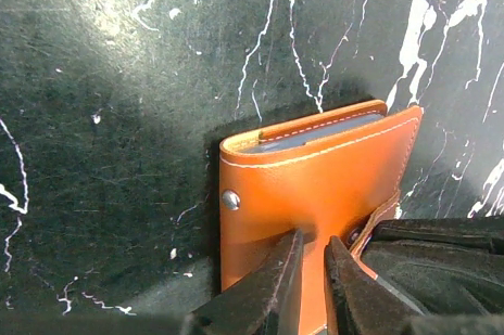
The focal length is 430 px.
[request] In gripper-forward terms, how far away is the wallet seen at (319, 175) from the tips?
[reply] 0.8cm in the pointing direction.
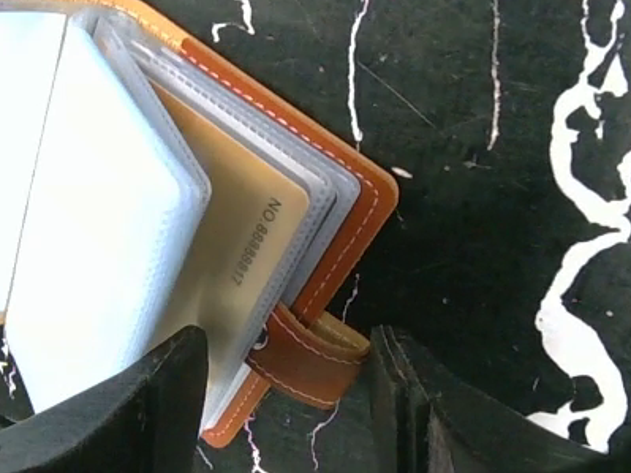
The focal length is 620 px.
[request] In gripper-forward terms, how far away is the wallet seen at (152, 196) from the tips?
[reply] 0.5cm in the pointing direction.
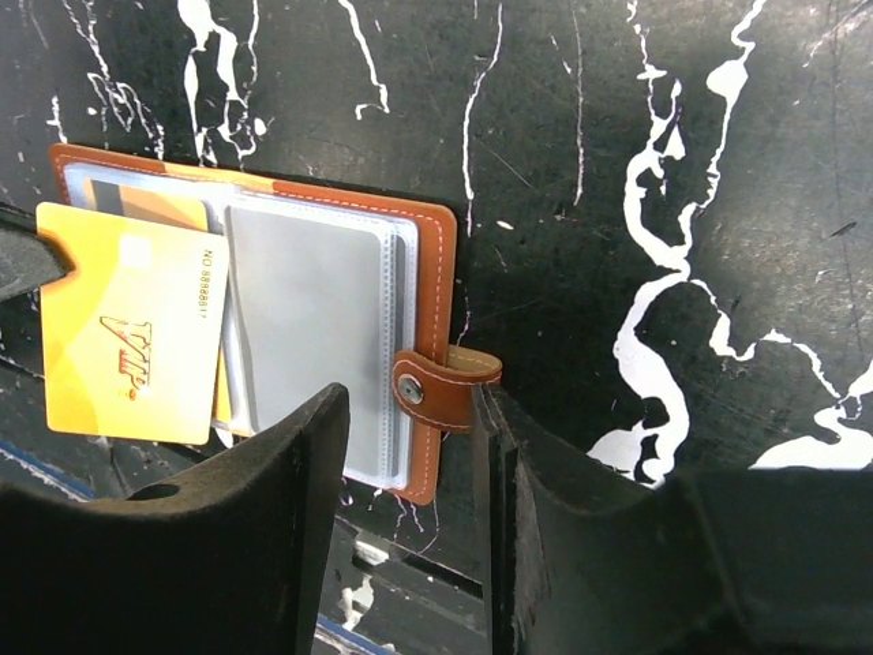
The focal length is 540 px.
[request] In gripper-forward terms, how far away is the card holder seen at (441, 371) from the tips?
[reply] 0.6cm in the pointing direction.
